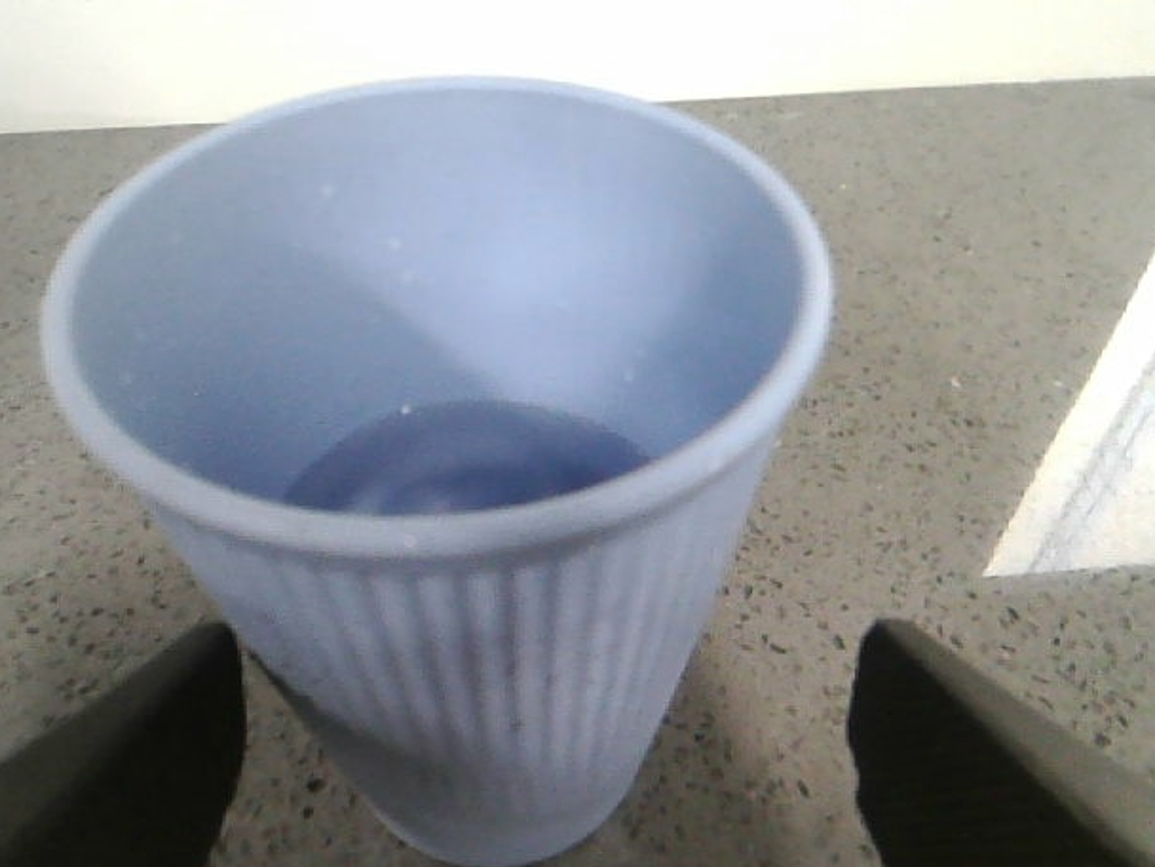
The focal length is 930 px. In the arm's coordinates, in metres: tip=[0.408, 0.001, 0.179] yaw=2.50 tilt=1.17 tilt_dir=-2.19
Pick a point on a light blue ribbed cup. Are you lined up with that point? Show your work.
Light blue ribbed cup: at (356, 255)
Going straight down, the gripper lands at: (578, 780)
Gap right in the image ≈ -0.026 m
Gap up in the image ≈ 0.050 m
Image right, in the arm's axes = (cos(yaw), sin(yaw)) = (cos(2.50), sin(2.50)) = (-0.801, 0.598)
Image up, in the arm's axes = (-sin(yaw), cos(yaw)) = (-0.598, -0.801)
Move = gap right · image right + gap up · image up = -0.026 · (-0.801, 0.598) + 0.050 · (-0.598, -0.801) = (-0.009, -0.056) m
Goal = tip + move = (0.408, 0.001) + (-0.009, -0.056) = (0.399, -0.055) m
Distance to move = √((-0.009)² + (-0.056)²) = 0.057 m
Lined up (within 0.02 m)? 0.057 ≥ 0.02, so no
